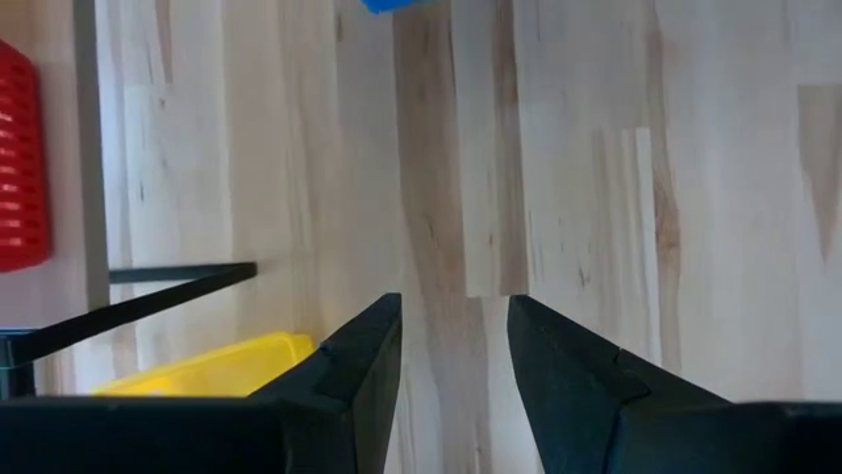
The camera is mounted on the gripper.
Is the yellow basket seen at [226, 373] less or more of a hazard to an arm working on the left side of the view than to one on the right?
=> More.
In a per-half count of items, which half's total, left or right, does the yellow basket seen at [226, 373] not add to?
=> Right.
